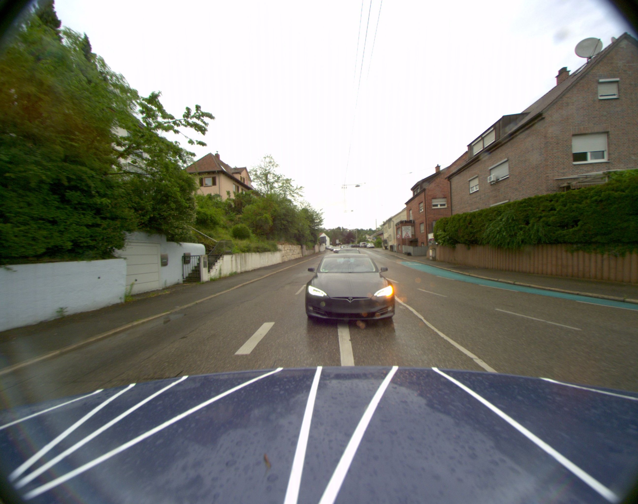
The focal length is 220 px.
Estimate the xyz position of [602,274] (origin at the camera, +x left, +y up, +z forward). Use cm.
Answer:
(-1188, -83, 943)

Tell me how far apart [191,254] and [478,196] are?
21.8 meters

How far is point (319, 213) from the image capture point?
51.6 meters

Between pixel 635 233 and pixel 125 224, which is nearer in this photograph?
pixel 125 224

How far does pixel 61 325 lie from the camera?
5.65m

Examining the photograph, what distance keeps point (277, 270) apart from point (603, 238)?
1798 centimetres

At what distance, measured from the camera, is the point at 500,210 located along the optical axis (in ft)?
42.1

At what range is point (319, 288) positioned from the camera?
4.82 m

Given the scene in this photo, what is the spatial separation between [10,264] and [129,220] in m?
2.76

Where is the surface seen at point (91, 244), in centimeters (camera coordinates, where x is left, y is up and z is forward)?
(678, 29, 664)

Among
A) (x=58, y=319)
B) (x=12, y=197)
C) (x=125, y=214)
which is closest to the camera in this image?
(x=12, y=197)

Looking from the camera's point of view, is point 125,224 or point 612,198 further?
point 612,198

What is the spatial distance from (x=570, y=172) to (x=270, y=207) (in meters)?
22.6

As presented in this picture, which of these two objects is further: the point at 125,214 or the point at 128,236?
the point at 128,236

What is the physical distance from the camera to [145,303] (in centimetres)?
792

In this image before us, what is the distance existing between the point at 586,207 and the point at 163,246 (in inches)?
741

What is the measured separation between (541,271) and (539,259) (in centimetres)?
64

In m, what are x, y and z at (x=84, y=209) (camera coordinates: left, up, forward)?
(6.47, 1.23, 6.16)

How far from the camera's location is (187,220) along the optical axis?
1058 centimetres

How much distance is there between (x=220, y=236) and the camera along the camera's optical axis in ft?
54.1

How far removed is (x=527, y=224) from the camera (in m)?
11.9

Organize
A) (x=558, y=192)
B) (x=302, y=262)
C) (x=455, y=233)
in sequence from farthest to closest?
(x=302, y=262) → (x=455, y=233) → (x=558, y=192)

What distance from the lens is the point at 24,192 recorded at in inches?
187
